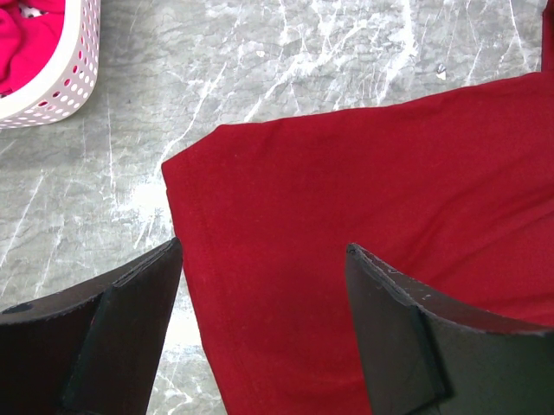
Let me know the depth of pixel (351, 321).
A) 30.1 centimetres B) 55.3 centimetres C) 16.4 centimetres D) 8.9 centimetres
Answer: A
Tell me the distance between pixel (351, 321) and pixel (232, 278).
A) 45.4 centimetres B) 11.2 centimetres C) 22.5 centimetres D) 91.5 centimetres
Answer: B
Tell which is farther away: pixel (31, 381) or pixel (353, 24).
A) pixel (31, 381) B) pixel (353, 24)
Answer: B
What distance is pixel (510, 257) from the camera at?
A) 31.5 centimetres B) 50.1 centimetres
Answer: A
Compute the depth of pixel (232, 278) in camera coordinates.
A) 15.0 centimetres B) 29.7 centimetres
Answer: B
Report the depth value at pixel (411, 207).
A) 80.9 centimetres B) 50.2 centimetres C) 31.1 centimetres D) 130.5 centimetres
Answer: C
depth of pixel (254, 122)
A) 16.4 centimetres B) 31.1 centimetres C) 8.6 centimetres D) 59.0 centimetres
Answer: B
